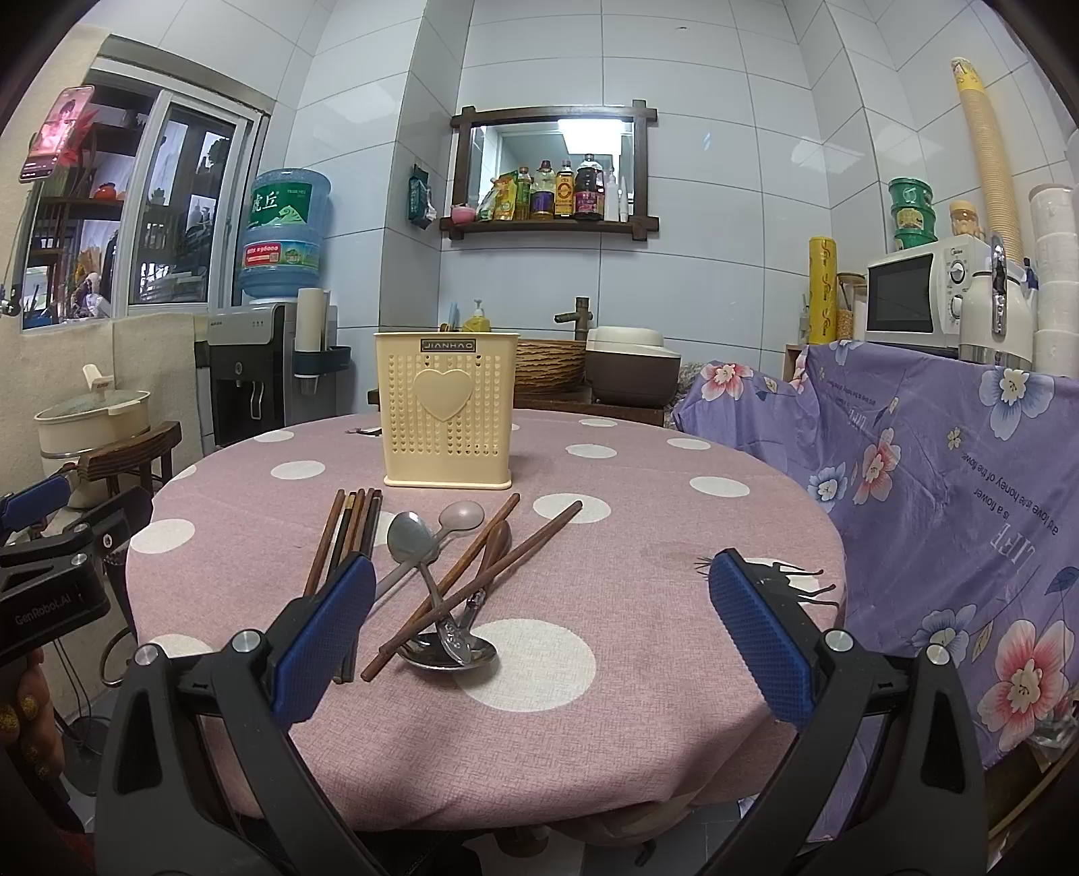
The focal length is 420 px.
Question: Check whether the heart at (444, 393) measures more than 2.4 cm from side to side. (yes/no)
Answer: yes

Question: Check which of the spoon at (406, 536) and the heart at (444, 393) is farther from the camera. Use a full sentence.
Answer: Seen from the camera, of the spoon at (406, 536) and the heart at (444, 393) the further one is the heart.

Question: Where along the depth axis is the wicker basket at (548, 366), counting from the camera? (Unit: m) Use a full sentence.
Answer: The depth of the wicker basket at (548, 366) is 1.053 m.

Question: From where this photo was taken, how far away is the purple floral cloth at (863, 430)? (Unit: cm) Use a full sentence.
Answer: The purple floral cloth at (863, 430) has a depth from the camera of 73.1 cm.

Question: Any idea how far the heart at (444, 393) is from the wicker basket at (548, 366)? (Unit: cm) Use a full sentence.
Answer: The vector from the heart at (444, 393) to the wicker basket at (548, 366) has a length of 69.0 cm.

